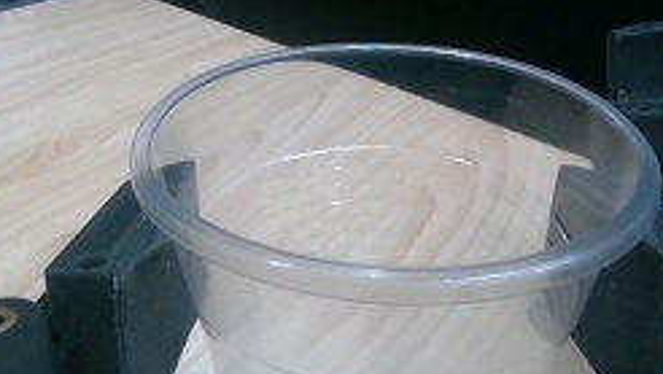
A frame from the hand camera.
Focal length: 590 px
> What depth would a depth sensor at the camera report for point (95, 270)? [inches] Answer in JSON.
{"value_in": 2.8}
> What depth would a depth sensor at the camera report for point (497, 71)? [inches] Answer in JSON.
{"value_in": 4.3}
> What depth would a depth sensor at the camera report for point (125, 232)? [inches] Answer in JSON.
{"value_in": 3.1}
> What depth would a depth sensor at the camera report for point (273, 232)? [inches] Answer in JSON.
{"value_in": 4.8}
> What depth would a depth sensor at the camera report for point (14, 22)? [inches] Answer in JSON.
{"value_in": 16.3}
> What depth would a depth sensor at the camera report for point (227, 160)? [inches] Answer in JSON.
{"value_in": 4.1}
